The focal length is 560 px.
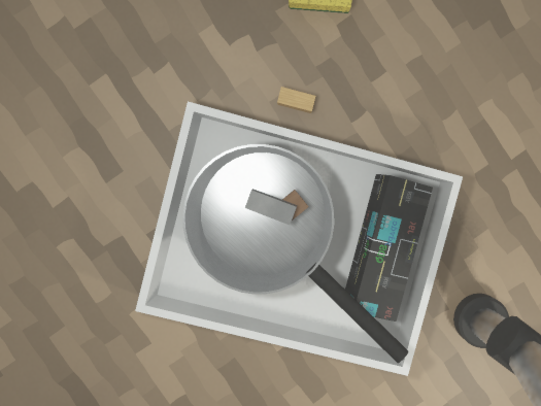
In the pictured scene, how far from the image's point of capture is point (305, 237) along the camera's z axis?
85.3cm

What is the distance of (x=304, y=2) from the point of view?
2.663ft

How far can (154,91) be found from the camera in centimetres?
85.8

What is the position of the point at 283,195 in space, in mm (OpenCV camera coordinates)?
(21, -12, 851)

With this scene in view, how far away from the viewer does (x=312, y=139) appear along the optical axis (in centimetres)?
77.8

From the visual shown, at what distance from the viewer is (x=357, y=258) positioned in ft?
2.713

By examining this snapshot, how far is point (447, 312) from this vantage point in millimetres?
857

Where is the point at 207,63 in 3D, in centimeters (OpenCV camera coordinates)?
(-9.2, -20.9, 85.4)

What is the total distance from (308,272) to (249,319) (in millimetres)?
158

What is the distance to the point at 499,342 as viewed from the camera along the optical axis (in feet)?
2.232

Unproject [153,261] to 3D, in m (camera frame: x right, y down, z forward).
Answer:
(-0.161, 0.081, 0.793)

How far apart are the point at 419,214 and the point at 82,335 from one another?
540 mm

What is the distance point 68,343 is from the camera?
0.879m

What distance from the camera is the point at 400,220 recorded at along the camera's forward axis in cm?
77.9

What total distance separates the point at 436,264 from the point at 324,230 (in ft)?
0.567
